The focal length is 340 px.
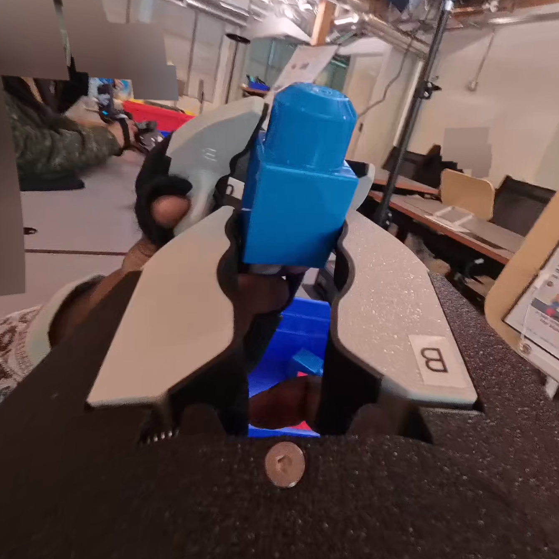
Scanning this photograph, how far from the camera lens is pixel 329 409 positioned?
0.124 metres

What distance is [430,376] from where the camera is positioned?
0.227 feet

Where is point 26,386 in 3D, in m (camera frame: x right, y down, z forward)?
(-0.048, 0.019, 0.069)

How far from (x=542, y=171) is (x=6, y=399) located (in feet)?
17.565

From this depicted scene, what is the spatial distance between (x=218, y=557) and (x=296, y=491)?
12 millimetres

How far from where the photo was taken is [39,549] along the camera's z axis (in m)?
0.048

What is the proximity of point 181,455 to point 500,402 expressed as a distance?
5.7 cm

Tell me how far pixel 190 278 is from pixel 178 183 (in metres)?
0.071

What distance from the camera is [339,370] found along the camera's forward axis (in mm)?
76

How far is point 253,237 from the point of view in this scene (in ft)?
0.370

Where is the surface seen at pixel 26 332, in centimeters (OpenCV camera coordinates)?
(-15.1, 2.9, 21.4)

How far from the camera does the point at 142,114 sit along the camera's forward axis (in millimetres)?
1603

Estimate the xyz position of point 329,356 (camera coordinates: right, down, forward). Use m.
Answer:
(0.012, 0.017, 0.080)

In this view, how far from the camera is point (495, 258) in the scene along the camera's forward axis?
156.1 centimetres

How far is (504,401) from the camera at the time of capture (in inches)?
2.58

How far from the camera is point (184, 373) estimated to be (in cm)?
7.0

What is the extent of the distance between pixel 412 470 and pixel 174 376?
0.145ft

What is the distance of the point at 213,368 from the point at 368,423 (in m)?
0.031
